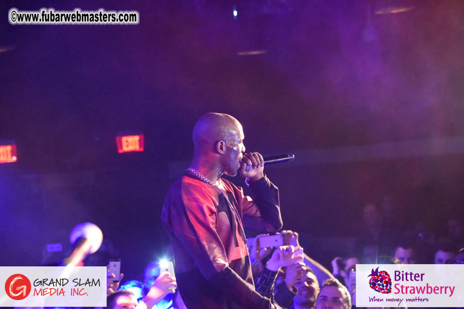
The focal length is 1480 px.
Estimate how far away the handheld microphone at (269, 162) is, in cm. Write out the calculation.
Opposite edges: (246, 166), (294, 155)
Actual span across the view ≈ 19.6 cm
Span in pixels = sqrt((294 - 246)^2 + (166 - 155)^2) = 49 px
Distance = focal length * actual span / span in pixels = 1480 * 19.6 / 49 = 592.0 cm
